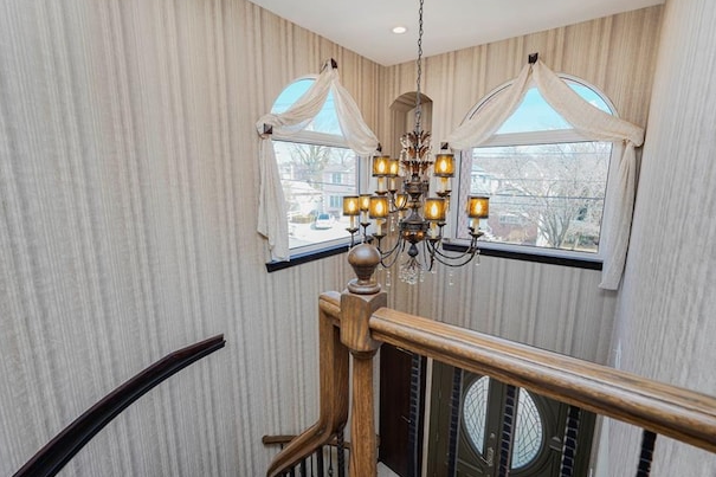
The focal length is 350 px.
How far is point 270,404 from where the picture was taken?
10.6 feet

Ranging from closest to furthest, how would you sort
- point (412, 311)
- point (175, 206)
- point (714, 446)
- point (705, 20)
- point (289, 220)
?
point (714, 446) → point (705, 20) → point (175, 206) → point (289, 220) → point (412, 311)

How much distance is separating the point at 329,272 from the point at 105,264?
2.09 meters

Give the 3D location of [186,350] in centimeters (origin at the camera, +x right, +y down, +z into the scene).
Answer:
(-116, 76, 239)

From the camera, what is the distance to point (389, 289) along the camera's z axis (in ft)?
14.6

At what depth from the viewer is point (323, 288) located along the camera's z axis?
3638 mm

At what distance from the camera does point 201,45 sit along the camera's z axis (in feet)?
7.66

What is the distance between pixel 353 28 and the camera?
3.05 meters

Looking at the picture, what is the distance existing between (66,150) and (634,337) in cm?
291

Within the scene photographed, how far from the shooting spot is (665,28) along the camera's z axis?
2248mm

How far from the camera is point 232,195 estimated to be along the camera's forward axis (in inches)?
104

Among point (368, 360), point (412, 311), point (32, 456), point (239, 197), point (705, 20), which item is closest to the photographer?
point (368, 360)

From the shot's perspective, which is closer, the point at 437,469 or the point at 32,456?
the point at 32,456

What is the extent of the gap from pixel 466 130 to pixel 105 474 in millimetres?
3699

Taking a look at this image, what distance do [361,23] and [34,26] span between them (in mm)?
2175

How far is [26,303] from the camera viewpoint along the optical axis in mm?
1536

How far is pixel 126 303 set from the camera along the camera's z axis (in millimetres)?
2021

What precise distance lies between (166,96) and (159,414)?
202 cm

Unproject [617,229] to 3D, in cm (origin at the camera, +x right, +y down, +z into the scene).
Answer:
(202, -7, 277)

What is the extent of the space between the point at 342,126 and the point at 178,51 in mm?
1571

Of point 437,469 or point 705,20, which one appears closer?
point 705,20

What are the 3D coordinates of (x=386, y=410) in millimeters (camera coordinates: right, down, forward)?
(385, 2343, 4813)

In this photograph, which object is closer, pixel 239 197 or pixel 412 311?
pixel 239 197
